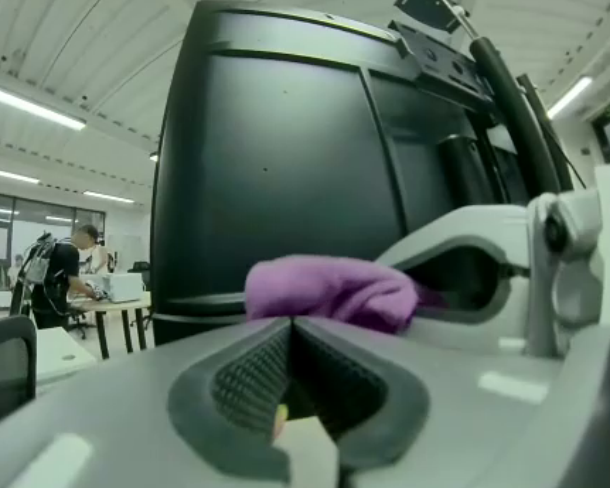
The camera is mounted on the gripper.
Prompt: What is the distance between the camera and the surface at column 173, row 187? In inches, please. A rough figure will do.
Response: Estimated at 7 in.

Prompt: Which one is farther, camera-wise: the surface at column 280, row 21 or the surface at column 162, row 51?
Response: The farther one is the surface at column 162, row 51.

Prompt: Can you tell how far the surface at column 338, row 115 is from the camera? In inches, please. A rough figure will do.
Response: Around 10 in.

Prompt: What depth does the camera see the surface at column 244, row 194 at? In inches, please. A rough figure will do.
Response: Roughly 8 in.

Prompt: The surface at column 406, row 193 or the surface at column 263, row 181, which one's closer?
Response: The surface at column 263, row 181, by the look of it.

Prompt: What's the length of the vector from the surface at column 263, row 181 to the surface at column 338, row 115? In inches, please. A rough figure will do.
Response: Straight line: 6 in.

